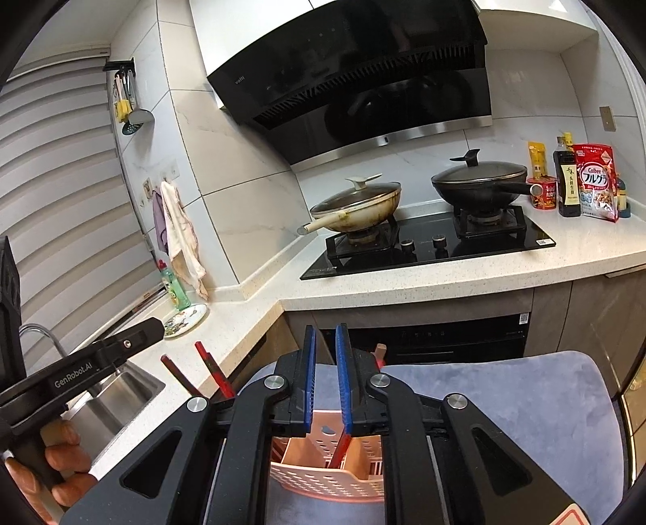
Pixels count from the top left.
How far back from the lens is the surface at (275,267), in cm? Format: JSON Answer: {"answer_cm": 91.4}
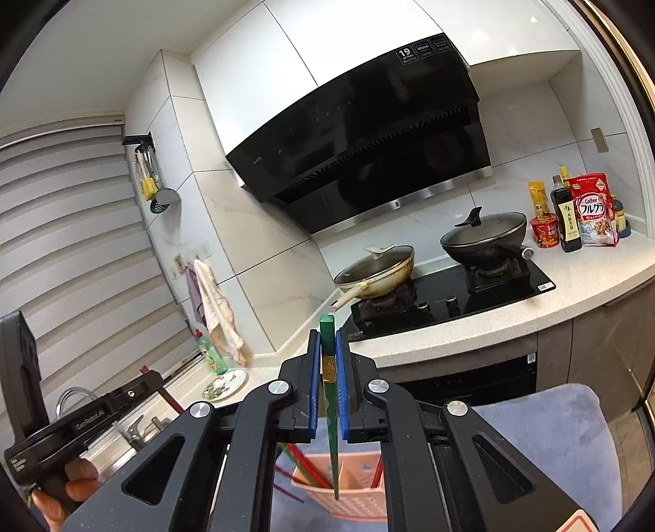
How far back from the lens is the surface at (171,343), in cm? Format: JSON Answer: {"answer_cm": 93.9}
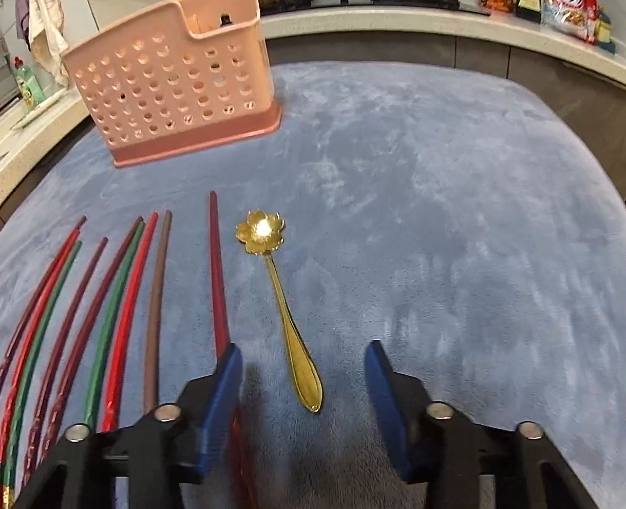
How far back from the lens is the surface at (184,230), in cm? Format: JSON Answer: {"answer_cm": 20.2}
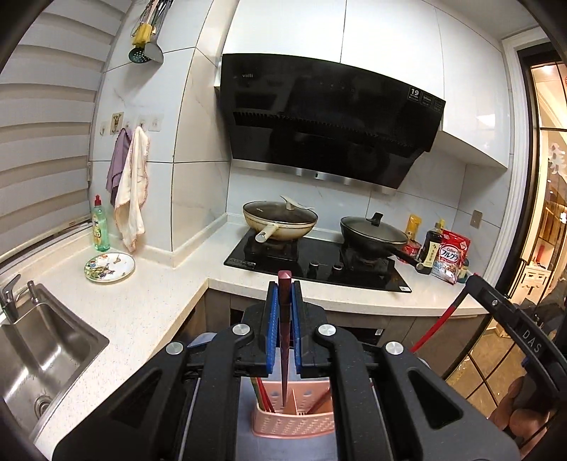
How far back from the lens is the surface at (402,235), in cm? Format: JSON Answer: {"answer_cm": 85.0}
